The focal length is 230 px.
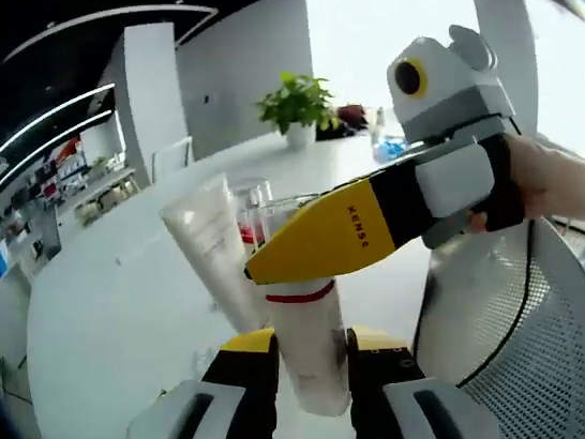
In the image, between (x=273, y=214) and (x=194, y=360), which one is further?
(x=194, y=360)

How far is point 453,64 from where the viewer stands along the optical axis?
77 millimetres

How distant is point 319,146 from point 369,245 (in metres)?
1.000

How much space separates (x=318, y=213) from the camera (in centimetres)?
6.9

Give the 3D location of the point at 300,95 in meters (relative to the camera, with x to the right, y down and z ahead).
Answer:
(0.028, -0.532, 0.874)

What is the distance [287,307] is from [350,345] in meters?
0.035

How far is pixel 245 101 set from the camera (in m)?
2.464

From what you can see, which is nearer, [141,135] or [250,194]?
[250,194]

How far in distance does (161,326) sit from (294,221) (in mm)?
313

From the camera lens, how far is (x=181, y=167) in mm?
1334

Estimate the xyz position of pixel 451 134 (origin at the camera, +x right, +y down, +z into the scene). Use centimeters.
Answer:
(9.3, -5.2, 10.4)

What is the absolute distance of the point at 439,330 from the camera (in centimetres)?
19.1

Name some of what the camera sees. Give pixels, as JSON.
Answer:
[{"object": "white table", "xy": [101, 312]}]

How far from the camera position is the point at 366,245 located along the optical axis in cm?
6.8

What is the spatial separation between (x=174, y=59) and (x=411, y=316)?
10.302 feet

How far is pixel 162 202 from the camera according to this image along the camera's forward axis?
0.712 metres

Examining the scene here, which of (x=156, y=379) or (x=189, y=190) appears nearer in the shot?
(x=156, y=379)

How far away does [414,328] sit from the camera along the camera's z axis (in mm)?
209
